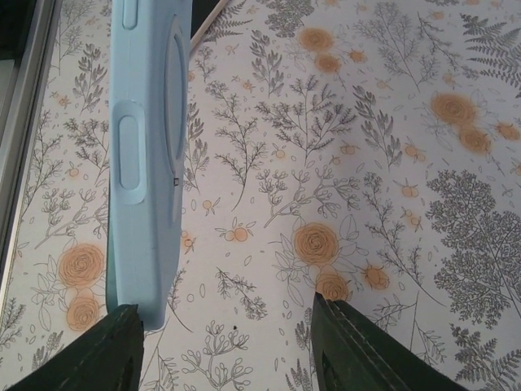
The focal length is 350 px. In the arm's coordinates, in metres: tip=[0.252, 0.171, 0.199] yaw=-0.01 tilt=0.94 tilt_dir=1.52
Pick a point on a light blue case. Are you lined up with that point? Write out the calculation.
Light blue case: at (151, 22)
Spot straight below the gripper: (223, 363)
Gap right in the image ≈ -0.024 m
Gap up in the image ≈ 0.069 m
Image right, in the arm's axes = (cos(yaw), sin(yaw)) = (cos(-0.01), sin(-0.01)) = (1.000, -0.010)
Image up, in the arm's axes = (-sin(yaw), cos(yaw)) = (0.010, 1.000)
Move = gap right × image right + gap up × image up = -0.024 × (1.000, -0.010) + 0.069 × (0.010, 1.000) = (-0.023, 0.069) m
New position = tip + move = (0.252, 0.171) + (-0.023, 0.069) = (0.229, 0.240) m
Length of the move = √((-0.023)² + 0.069²) = 0.073 m
Lined up (within 0.02 m)? 0.073 ≥ 0.02, so no
